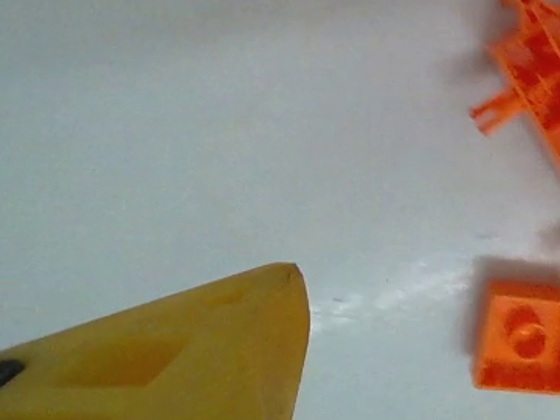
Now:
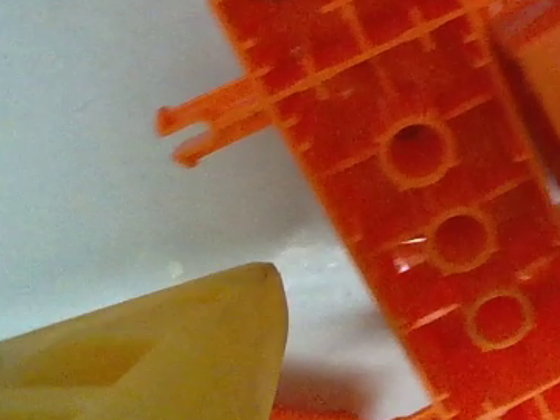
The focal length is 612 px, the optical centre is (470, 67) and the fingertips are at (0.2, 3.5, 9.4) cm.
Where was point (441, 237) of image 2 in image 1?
out of view
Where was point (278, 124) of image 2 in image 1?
[528, 108]
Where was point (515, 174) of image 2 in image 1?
out of view
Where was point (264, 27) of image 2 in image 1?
[520, 62]
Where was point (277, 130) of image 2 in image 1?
[528, 111]
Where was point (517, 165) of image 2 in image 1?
out of view
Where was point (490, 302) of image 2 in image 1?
out of view
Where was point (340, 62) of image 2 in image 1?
[555, 75]
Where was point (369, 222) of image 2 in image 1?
out of view
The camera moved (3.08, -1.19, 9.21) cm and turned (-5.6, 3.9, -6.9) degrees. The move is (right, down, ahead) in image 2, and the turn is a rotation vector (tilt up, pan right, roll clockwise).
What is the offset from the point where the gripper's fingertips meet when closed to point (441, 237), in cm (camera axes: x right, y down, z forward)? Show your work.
Same point in image 1: out of view, so can't triangulate
Estimated depth ≈ 9.4 cm
Right of the camera = (x - centre x) * depth / focal length = (441 - 470) * 9.4 / 612 = -0.4 cm
Down from the camera = (y - centre y) * depth / focal length = (237 - 67) * 9.4 / 612 = 2.6 cm
From the fingertips = (right, down, depth) - fingertips = (-0.4, 2.6, 9.4) - (0.2, 3.5, 9.4) = (-0.6, -0.9, 0.0) cm
Is that point where the fingertips would close? yes
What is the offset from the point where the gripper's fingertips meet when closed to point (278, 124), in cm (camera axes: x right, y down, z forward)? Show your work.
Same point in image 1: (528, 108)
Lens distortion: small
Without the rotation = (528, 108) rotated by (5.6, -3.9, 6.9) degrees = (484, 52)
Disparity in x = 484 - 278 = 206 px
Pixels from centre = 484 - 470 = 14 px
Depth = (focal length * move right - pixels from centre * move ahead) / disparity = (612 * 3.08 - 14 * 9.21) / 206 = (1884.96 - 128.94) / 206 = 1756.02 / 206 = 8.5 cm
Right of the camera = (x - centre x) * depth / focal length = (278 - 470) * 8.5 / 612 = -2.7 cm
Down from the camera = (y - centre y) * depth / focal length = (124 - 67) * 8.5 / 612 = 0.8 cm
From the fingertips = (right, down, depth) - fingertips = (-2.7, 0.8, 8.5) - (0.2, 3.5, 9.4) = (-2.9, -2.7, -0.9) cm
Is that point where the fingertips would close? no
